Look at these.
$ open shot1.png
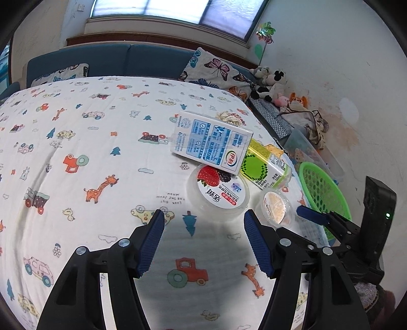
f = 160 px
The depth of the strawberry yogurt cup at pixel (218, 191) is 20.7 cm.
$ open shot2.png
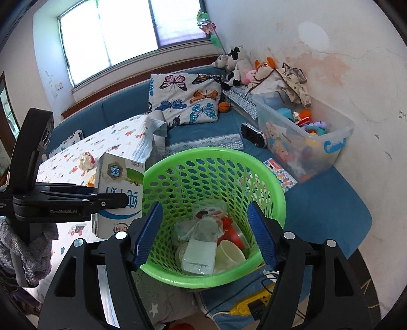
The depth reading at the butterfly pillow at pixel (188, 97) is 112.6 cm.
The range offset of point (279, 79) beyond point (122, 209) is 53.1 cm.
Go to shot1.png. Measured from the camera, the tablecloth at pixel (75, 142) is 19.3 cm away.
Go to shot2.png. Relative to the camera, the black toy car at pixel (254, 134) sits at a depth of 76.6 cm.
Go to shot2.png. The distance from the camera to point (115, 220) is 15.7 cm.
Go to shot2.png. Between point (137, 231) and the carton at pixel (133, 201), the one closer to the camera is point (137, 231).
